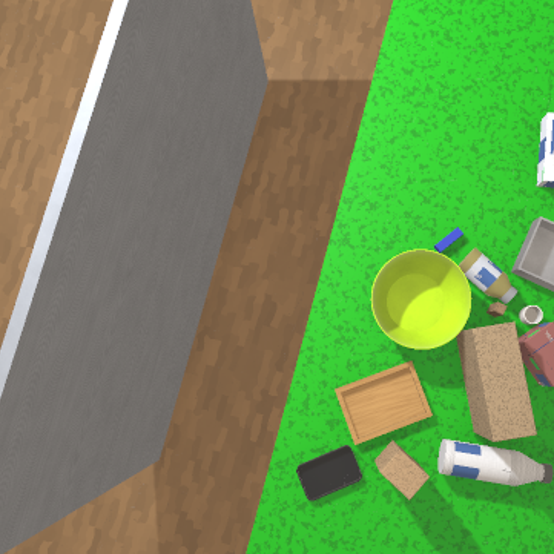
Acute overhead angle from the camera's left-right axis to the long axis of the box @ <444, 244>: 38 deg
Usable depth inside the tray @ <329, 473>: 0.01 m
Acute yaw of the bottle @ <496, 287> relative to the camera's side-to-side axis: 42 deg
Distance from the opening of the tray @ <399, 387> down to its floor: 0.01 m
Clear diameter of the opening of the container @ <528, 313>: 0.03 m
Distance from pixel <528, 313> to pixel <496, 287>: 0.08 m
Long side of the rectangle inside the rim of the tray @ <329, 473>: 0.09 m
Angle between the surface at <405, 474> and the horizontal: 0 deg
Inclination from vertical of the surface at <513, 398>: 90 deg
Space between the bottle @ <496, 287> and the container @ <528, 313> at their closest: 0.03 m
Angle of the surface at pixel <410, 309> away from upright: 90 deg
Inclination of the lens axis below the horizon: 82 deg
